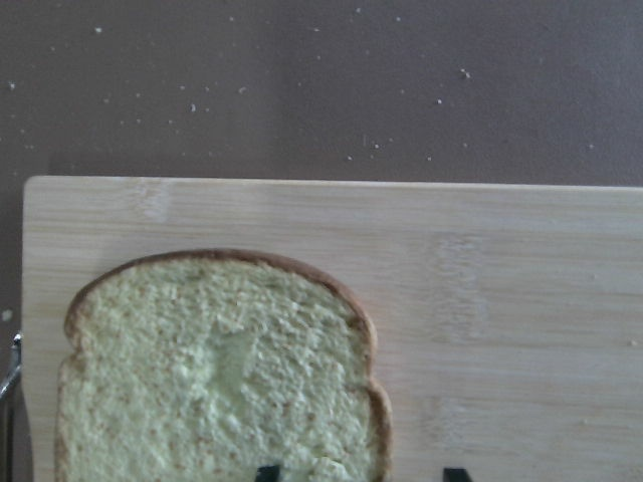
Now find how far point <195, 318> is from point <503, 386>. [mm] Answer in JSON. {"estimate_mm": 109}
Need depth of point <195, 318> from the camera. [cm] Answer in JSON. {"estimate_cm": 15.1}
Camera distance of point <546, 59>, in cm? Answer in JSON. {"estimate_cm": 17.3}
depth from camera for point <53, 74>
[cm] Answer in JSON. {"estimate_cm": 19.1}
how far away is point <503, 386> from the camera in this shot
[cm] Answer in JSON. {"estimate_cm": 16.4}
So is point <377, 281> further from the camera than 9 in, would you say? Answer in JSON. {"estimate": false}
